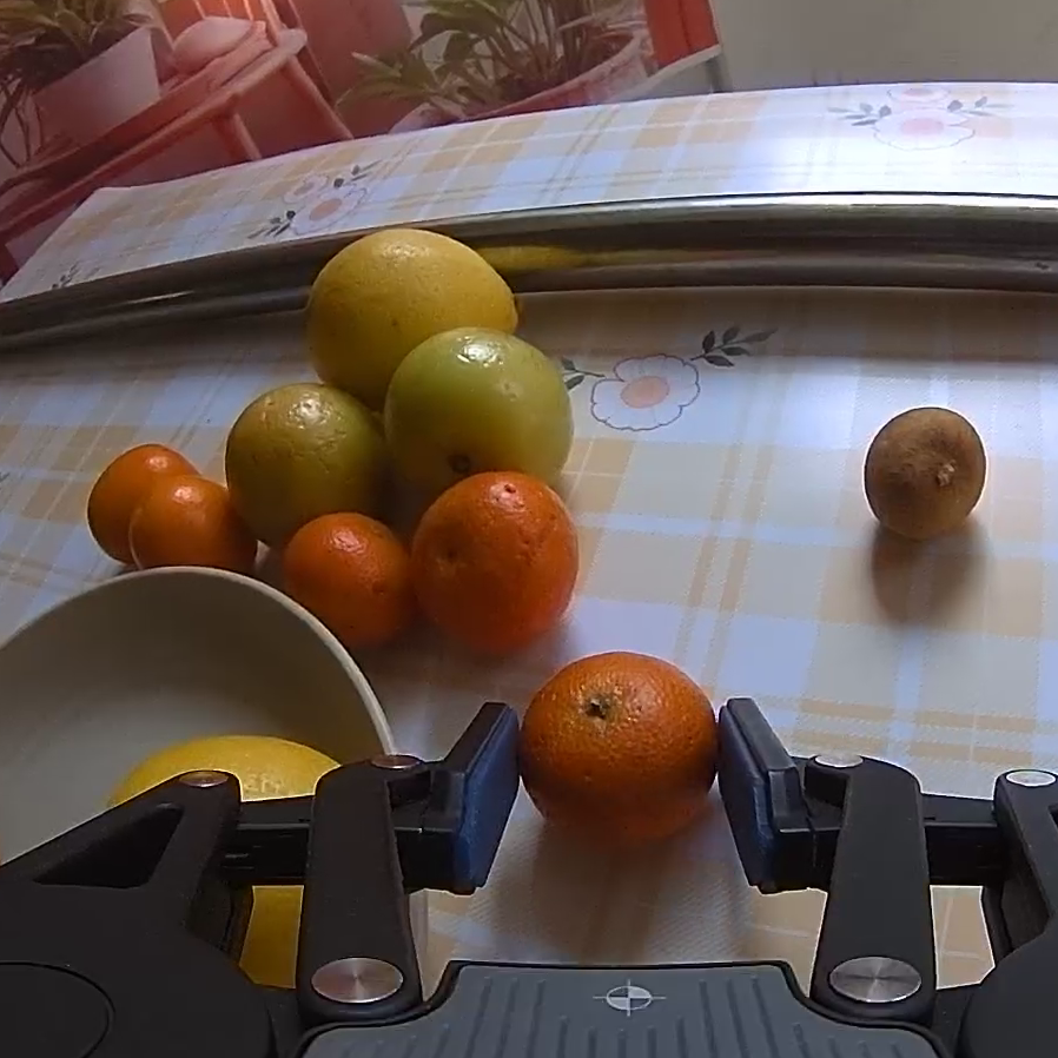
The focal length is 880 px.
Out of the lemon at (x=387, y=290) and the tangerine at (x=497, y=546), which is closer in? The tangerine
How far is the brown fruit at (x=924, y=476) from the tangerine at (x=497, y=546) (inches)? 4 inches
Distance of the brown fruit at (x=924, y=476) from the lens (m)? 0.18 meters
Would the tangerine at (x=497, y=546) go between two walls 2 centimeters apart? No
